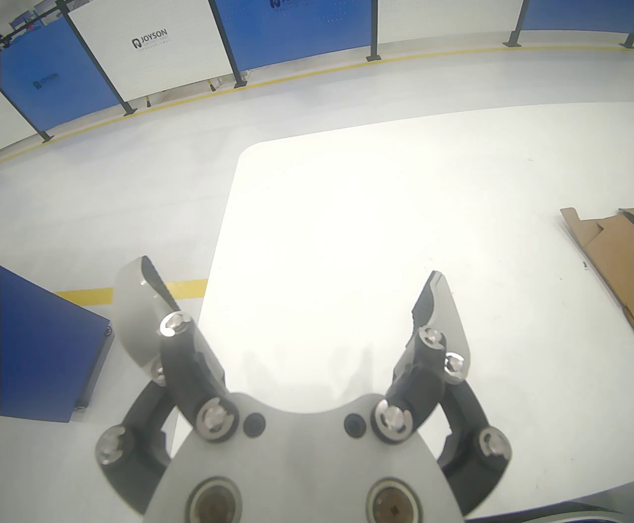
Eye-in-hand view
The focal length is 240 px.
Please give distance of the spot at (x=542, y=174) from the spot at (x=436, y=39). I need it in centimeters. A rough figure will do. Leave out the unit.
300

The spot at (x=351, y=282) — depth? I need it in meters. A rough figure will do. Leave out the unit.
0.30

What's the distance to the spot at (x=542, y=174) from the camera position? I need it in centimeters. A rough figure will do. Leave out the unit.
35

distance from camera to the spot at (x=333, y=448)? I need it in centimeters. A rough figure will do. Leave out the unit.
6

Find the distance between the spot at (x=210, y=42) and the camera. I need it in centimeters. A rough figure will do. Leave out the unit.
227

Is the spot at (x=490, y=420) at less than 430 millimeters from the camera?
yes

